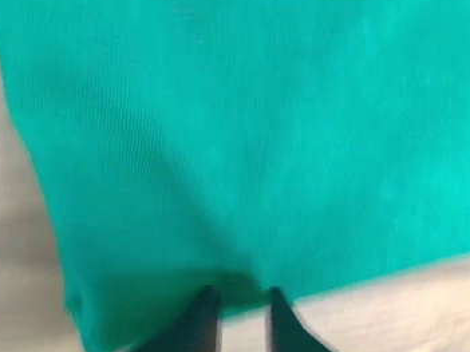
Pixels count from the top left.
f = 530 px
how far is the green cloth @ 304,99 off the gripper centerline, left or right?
1.8 centimeters to the right.

